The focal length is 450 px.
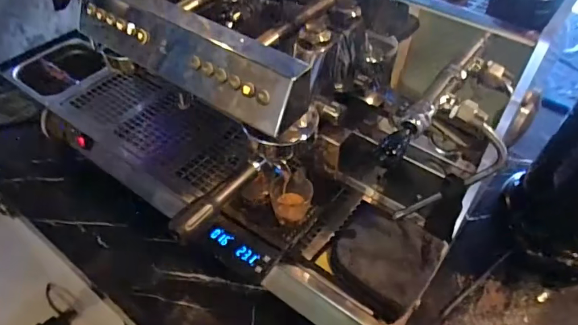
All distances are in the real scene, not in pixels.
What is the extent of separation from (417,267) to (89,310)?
143.9 cm

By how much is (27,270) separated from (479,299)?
162.6cm

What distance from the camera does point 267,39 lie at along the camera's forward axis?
559 millimetres

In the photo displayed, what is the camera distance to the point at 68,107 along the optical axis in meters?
0.844

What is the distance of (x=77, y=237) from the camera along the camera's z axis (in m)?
0.831

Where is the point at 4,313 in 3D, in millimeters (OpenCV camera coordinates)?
(-1032, 551, 1625)

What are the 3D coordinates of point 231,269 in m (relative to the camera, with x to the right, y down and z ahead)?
(-0.096, 0.177, 0.743)

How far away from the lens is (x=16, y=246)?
1.726 metres

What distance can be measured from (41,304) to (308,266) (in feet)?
4.726

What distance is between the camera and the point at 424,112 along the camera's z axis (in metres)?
0.433

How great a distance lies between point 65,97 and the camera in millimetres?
862

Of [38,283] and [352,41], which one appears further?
[38,283]

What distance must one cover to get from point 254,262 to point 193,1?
1.199 feet

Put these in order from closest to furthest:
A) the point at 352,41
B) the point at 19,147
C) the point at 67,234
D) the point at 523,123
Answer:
the point at 352,41, the point at 523,123, the point at 67,234, the point at 19,147

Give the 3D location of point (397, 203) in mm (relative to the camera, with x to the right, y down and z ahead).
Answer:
(163, 61, 672)

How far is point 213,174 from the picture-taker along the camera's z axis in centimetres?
72.3

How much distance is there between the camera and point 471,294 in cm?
74.7

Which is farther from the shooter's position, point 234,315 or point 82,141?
point 82,141

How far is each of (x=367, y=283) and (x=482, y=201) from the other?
40.8 centimetres

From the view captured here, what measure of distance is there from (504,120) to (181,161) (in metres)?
0.496

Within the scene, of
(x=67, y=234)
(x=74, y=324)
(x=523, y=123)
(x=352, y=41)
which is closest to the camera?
(x=352, y=41)

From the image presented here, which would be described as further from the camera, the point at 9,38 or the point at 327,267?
the point at 9,38

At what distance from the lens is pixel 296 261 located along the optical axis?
61.3 cm
